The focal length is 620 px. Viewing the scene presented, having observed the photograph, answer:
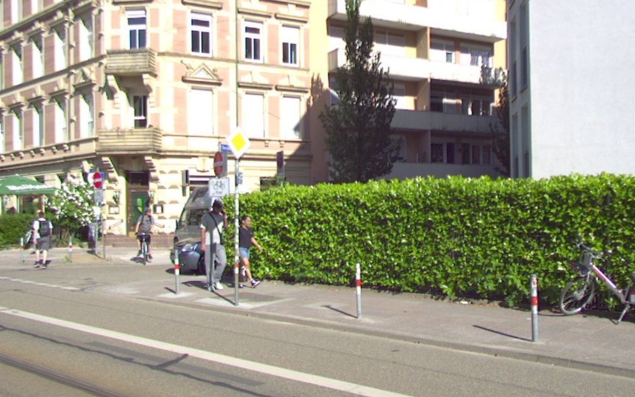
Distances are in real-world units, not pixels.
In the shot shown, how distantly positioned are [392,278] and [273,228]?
122 inches

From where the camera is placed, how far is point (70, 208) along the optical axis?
28.3m

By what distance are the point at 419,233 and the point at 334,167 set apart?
21.5 metres

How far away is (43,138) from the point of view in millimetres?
33885

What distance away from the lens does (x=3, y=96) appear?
37.2 metres

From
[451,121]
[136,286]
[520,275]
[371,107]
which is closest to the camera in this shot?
[520,275]

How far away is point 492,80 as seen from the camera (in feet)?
120

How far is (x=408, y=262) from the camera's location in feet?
35.8

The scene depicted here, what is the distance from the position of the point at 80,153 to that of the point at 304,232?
21.5 meters

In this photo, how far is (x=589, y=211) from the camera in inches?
352

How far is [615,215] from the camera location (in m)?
8.69

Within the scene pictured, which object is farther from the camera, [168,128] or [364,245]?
[168,128]

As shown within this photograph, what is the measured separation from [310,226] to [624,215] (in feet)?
19.5

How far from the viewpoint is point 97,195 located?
25.3m

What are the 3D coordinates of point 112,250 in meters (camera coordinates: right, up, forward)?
(-9.32, -2.28, 28.66)

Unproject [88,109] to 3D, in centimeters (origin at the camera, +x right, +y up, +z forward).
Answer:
(-1132, 428, 3127)

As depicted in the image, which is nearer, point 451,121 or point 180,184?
point 180,184

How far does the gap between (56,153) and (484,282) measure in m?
28.3

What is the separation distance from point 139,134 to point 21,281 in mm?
12231

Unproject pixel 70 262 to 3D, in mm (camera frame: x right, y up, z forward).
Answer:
(-9480, -2364, 24212)

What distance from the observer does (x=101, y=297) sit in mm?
12986

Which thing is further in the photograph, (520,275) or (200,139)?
(200,139)

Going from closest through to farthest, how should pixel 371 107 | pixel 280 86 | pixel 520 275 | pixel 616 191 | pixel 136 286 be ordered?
pixel 616 191 < pixel 520 275 < pixel 136 286 < pixel 371 107 < pixel 280 86
